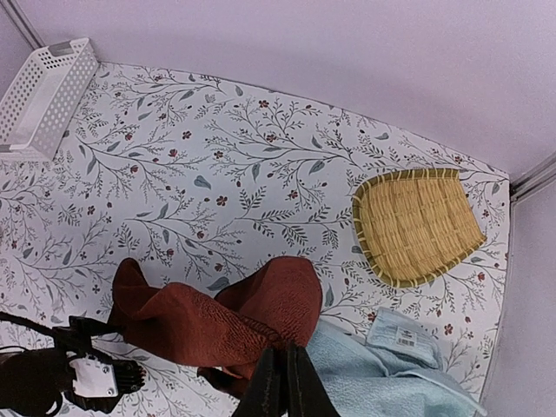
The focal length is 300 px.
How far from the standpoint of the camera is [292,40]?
0.398 metres

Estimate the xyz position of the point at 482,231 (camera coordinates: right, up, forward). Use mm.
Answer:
(345, -42, 420)

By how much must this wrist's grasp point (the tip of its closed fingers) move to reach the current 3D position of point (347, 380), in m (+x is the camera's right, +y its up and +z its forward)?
(0.083, -0.162, 0.223)

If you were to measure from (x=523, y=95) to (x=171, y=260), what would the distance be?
0.572 metres

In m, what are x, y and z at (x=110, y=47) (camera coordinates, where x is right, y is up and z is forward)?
(-0.369, 0.349, 0.511)

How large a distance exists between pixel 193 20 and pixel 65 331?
489 millimetres

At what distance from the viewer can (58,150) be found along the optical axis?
0.480m

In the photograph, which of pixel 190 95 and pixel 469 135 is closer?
pixel 469 135

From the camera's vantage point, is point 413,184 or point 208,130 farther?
point 208,130

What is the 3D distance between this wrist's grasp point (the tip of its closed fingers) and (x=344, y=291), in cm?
32.0

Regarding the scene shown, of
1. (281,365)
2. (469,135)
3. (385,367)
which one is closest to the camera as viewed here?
(281,365)

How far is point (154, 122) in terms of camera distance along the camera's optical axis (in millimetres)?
495

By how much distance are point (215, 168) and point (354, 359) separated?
0.349m

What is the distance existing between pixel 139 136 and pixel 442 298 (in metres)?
0.573

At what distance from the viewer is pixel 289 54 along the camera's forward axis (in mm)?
426

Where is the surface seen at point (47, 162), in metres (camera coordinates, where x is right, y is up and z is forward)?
(-0.474, 0.090, 0.472)

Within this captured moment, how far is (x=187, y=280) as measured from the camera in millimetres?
399

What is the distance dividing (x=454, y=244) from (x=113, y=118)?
2.112 feet

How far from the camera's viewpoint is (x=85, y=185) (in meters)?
0.452

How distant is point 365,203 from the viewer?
1.350 ft

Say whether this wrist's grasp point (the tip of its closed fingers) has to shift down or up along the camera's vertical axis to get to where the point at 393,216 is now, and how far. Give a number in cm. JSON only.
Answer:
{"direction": "up", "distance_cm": 3.7}

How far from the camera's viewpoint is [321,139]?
47.8 centimetres

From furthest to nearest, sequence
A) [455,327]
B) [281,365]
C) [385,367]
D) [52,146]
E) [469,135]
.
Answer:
1. [52,146]
2. [469,135]
3. [455,327]
4. [385,367]
5. [281,365]

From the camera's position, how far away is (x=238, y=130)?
19.05 inches

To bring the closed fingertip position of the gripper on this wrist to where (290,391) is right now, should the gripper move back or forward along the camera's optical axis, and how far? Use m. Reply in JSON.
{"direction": "back", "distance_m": 0.027}

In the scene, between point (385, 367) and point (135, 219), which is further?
point (135, 219)

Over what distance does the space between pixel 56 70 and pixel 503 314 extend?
3.670ft
